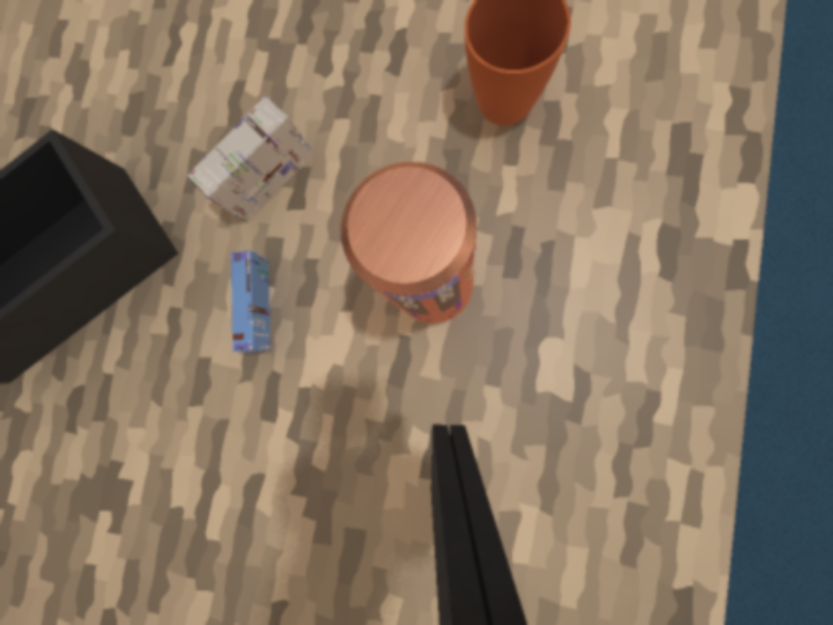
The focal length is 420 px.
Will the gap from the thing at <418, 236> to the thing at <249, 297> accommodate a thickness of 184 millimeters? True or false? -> False.
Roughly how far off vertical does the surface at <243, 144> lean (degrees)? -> Approximately 89°.
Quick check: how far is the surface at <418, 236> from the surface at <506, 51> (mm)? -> Approximately 200 millimeters.
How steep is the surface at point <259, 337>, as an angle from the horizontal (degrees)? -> Approximately 88°.
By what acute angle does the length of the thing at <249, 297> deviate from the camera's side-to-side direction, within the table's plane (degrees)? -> Approximately 86°.
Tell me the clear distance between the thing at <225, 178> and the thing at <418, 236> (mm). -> Approximately 106 millimeters.
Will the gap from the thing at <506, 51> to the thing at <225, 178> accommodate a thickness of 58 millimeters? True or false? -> True.
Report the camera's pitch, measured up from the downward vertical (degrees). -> Approximately 9°.
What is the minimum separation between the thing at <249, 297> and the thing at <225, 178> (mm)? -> Approximately 29 millimeters.
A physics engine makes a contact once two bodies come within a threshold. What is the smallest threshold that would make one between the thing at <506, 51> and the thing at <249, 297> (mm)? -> Approximately 178 millimeters.
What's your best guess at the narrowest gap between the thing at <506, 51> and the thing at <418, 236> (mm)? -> Approximately 86 millimeters.
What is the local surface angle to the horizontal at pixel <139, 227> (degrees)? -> Approximately 90°.
